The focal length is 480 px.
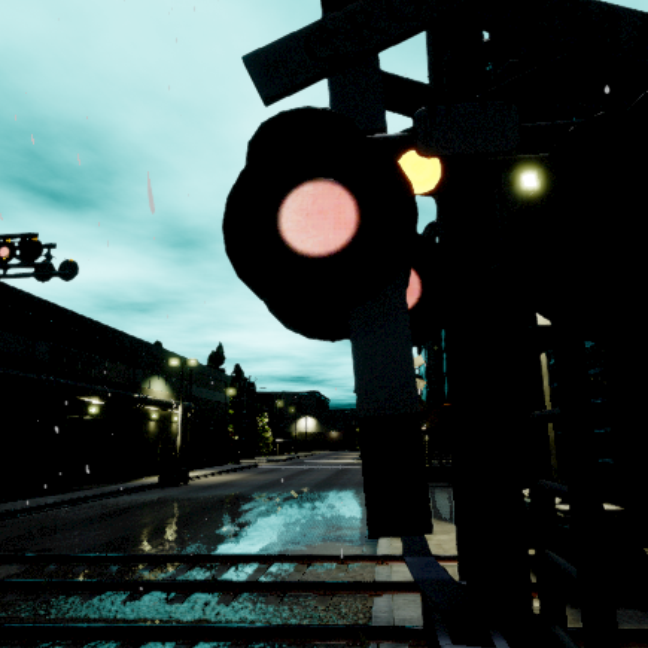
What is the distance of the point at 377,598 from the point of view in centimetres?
781

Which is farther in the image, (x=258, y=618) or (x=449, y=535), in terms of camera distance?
(x=449, y=535)

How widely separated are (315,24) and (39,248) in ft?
46.2

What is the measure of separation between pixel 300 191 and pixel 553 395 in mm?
10457

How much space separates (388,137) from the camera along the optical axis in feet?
6.68

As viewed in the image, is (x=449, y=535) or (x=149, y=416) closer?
(x=449, y=535)

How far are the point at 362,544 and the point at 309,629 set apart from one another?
7465 millimetres

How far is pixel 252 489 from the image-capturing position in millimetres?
29627

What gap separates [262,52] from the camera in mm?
2184

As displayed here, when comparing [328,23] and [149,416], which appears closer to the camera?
[328,23]

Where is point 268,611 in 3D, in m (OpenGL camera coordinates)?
(-0.91, -4.79, -7.74)

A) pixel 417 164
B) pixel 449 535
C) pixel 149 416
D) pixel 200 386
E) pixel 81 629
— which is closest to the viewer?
pixel 417 164

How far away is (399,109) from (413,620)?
6952 millimetres

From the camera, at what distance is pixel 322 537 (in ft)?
47.3

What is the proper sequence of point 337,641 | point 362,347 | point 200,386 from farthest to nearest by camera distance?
point 200,386 > point 337,641 > point 362,347

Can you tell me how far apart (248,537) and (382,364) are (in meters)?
14.6

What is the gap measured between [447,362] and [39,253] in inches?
548

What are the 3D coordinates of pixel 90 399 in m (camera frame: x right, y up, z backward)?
(-14.66, -4.83, -30.32)

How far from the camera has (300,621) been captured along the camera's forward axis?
7.30m

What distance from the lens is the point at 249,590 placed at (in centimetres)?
843

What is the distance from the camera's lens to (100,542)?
14.3 m

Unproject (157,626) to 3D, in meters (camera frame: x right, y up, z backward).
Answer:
(-2.30, -4.20, -6.50)

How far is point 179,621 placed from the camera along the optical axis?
7.46 metres
